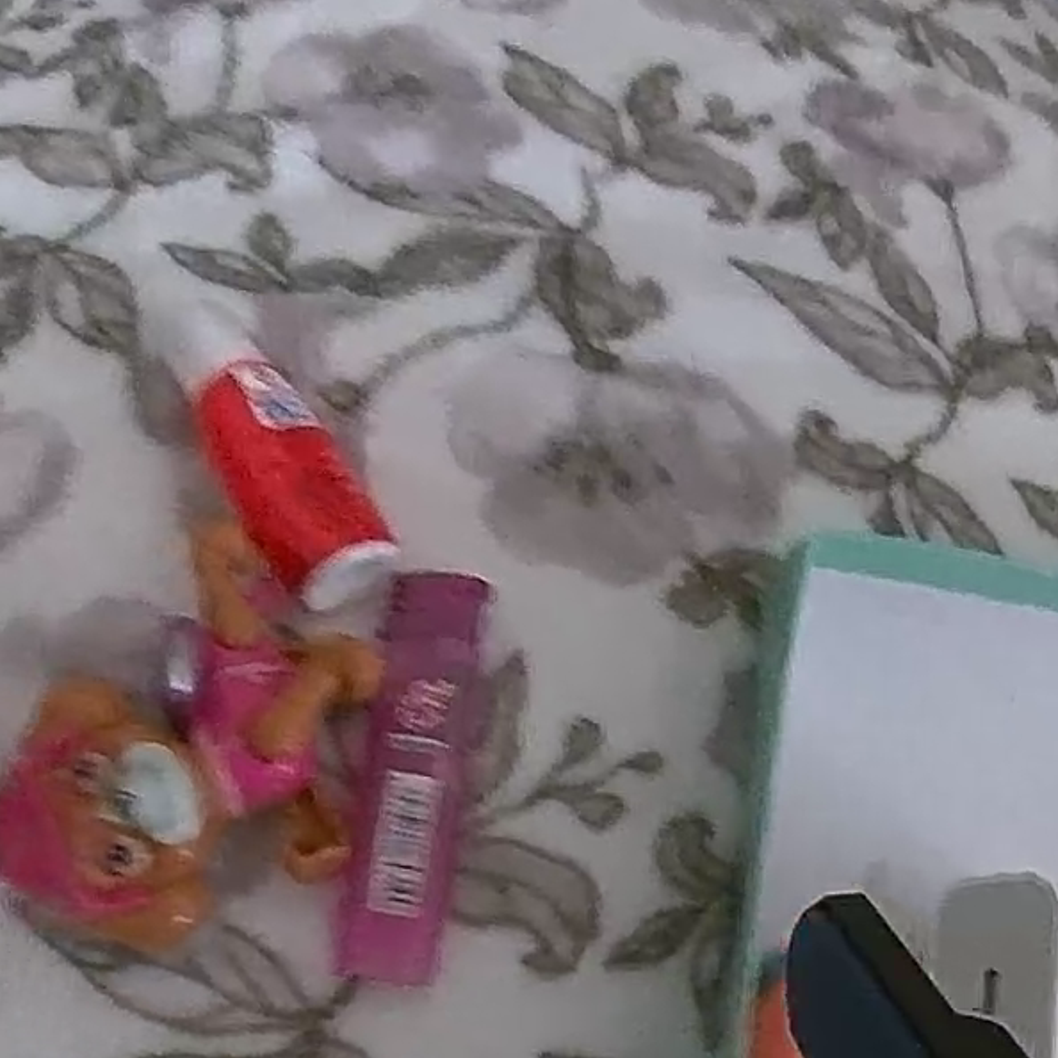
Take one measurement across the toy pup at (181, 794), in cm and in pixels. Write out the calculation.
Physical size ~ 6.9 cm
Opposite edges: (67, 921), (324, 637)
Size in the image = sqrt((324 - 67)**2 + (921 - 637)**2) = 383 px
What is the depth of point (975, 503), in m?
0.24
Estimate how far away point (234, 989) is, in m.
0.20
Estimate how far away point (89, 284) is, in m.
0.26
